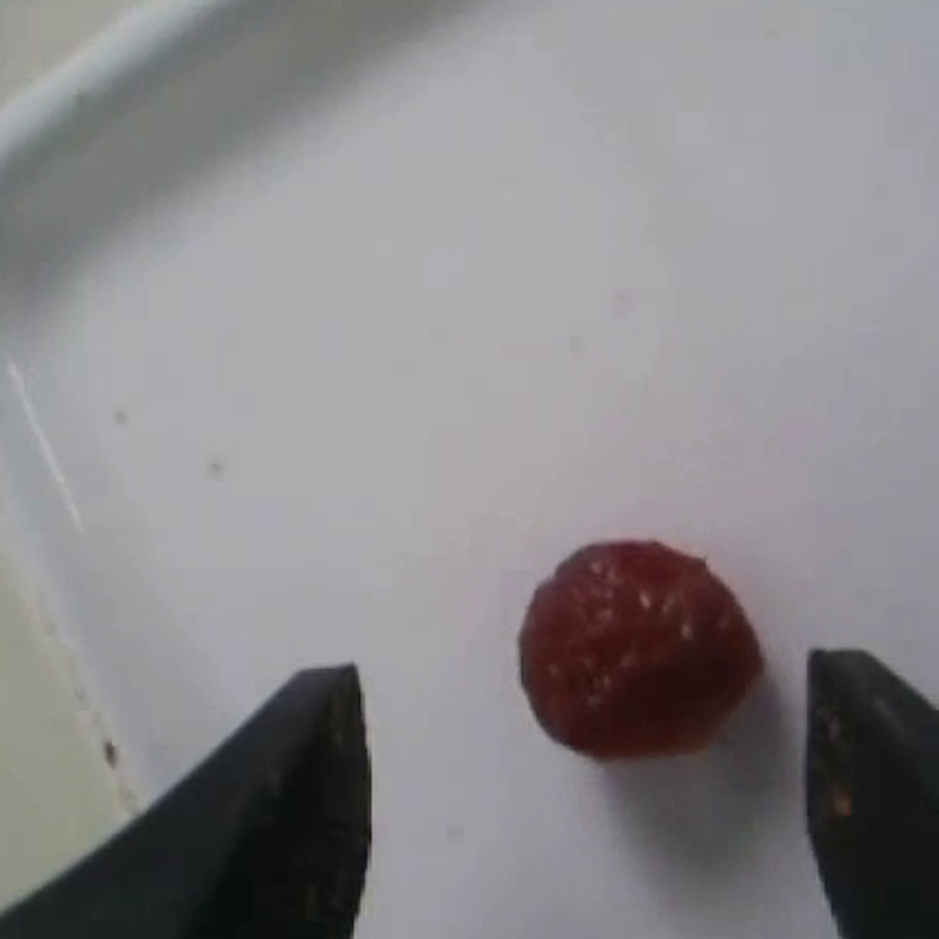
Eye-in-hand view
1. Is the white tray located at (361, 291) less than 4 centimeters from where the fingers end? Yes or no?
No.
